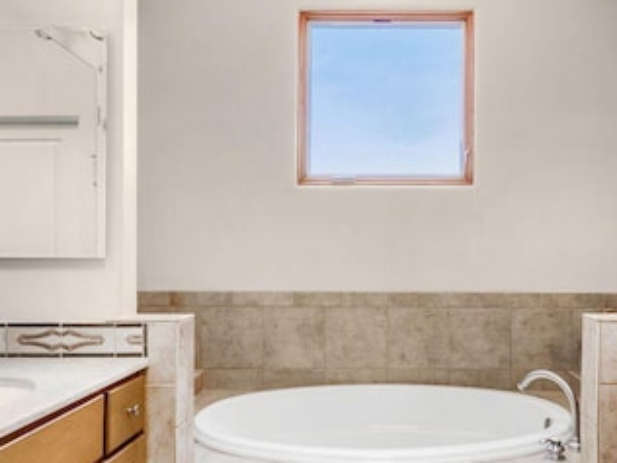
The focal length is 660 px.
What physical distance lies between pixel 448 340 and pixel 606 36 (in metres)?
1.67

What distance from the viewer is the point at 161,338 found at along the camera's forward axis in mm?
1994

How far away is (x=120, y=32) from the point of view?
2063 millimetres

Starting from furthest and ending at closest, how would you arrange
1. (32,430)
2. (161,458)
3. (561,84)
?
(561,84), (161,458), (32,430)

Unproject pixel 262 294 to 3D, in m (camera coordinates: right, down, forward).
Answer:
(-0.21, 0.30, 3.22)

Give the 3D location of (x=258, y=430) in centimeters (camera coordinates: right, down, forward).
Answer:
(-21, 88, 295)

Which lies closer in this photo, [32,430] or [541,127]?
[32,430]

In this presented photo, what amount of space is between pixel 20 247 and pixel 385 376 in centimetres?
174

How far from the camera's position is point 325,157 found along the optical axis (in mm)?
3316

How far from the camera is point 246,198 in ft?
10.7

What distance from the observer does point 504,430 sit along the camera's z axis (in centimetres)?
284

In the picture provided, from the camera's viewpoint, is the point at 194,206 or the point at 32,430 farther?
the point at 194,206

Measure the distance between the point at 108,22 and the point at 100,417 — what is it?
3.75 feet

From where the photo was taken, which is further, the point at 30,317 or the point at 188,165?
the point at 188,165

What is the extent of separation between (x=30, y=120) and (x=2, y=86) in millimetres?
125

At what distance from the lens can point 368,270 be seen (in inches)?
125

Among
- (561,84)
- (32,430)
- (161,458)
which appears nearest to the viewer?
(32,430)

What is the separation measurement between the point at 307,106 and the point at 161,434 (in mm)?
1869

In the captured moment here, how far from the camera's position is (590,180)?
307cm

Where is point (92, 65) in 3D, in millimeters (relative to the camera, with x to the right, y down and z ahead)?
(-625, -489, 2038)

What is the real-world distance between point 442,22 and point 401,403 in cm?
186

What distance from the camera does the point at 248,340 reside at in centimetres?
320

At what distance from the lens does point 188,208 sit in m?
3.30
